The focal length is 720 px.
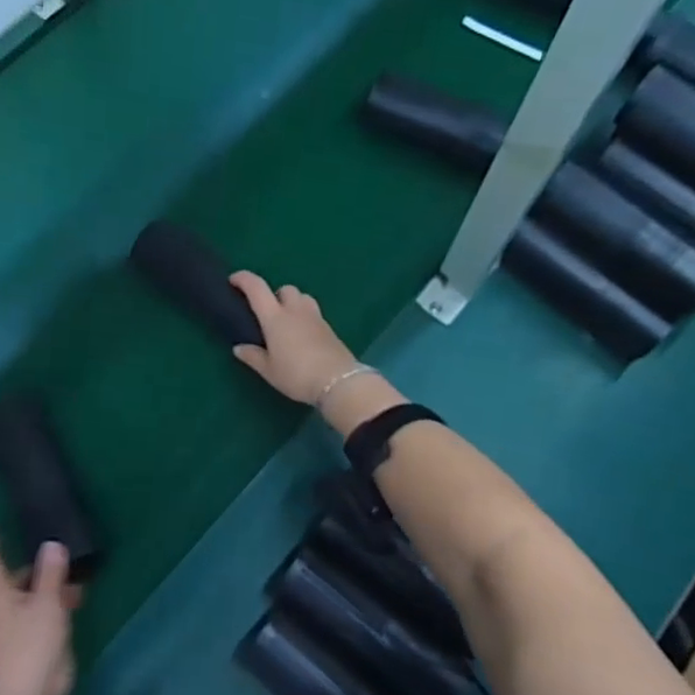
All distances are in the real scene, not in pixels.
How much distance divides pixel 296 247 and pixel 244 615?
13.08 inches

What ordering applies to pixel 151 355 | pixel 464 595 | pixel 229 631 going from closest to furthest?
pixel 464 595 → pixel 229 631 → pixel 151 355

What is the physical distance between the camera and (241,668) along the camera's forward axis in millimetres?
574

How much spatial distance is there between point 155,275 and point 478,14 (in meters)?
0.478

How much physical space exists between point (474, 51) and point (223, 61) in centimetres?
30.1

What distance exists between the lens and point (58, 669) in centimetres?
45.8

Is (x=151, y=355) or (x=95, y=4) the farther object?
(x=95, y=4)

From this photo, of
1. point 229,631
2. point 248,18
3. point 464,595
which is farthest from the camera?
point 248,18

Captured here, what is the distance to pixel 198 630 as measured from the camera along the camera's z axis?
0.588 metres

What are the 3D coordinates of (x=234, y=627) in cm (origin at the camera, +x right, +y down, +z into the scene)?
(-9.5, 23.7, 58.9)

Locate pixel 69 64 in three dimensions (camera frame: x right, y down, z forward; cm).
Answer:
(-32.0, -32.4, 81.9)

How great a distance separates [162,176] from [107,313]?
0.316m

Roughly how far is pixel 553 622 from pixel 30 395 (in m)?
0.466

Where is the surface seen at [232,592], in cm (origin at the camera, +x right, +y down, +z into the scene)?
(-9.8, 21.0, 59.6)

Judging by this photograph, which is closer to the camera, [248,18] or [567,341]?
[567,341]

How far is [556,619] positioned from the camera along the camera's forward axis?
1.106 ft

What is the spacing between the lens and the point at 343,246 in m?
0.685

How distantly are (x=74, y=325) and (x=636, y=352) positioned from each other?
0.506m

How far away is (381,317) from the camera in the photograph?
0.689m

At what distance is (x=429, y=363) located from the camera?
70.7 centimetres

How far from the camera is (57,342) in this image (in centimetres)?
61.8

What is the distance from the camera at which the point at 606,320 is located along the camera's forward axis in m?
0.678

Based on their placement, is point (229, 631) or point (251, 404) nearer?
point (229, 631)
